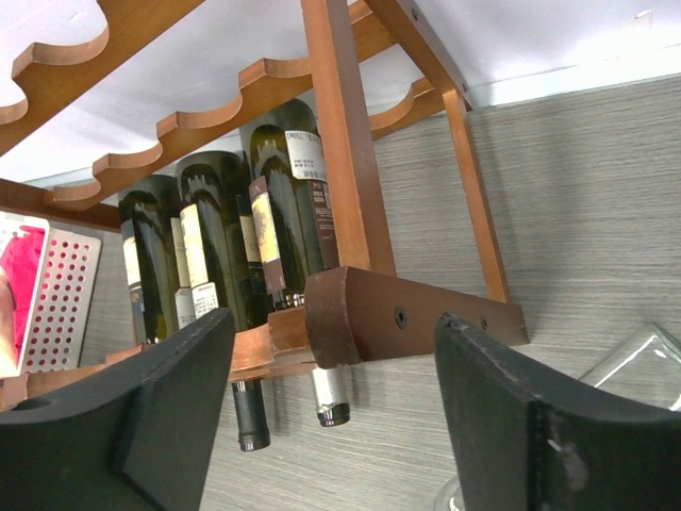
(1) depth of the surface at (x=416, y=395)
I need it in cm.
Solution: 39.5 centimeters
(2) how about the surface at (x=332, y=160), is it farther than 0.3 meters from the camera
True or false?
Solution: false
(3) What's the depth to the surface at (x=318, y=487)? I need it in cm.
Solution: 43.3 centimeters
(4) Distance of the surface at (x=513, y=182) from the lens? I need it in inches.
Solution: 14.9 inches
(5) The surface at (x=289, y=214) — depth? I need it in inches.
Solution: 15.4 inches
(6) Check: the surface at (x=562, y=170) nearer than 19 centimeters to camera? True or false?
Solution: false
